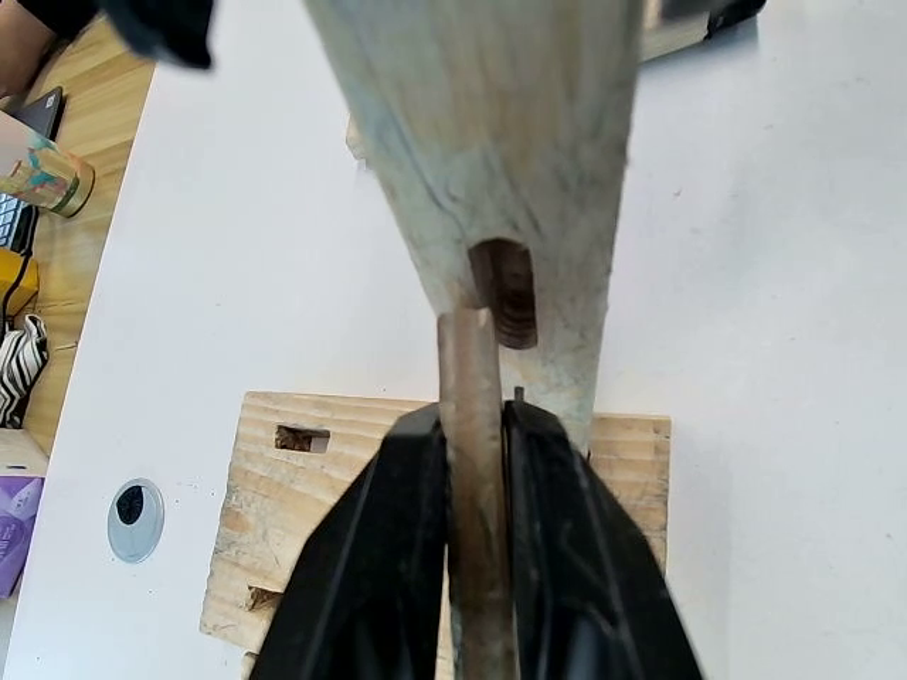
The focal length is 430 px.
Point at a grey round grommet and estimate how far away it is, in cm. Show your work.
Position in the image: (136, 509)
Opposite edges: (136, 479), (136, 563)
Apparent span = 563 − 479 = 84 px
Actual span ≈ 5.5 cm
Distance = focal length × actual span / apparent span = 430 × 5.5 / 84 = 28.2 cm
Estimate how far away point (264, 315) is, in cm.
28.5
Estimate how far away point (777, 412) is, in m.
0.177
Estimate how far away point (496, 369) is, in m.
0.083
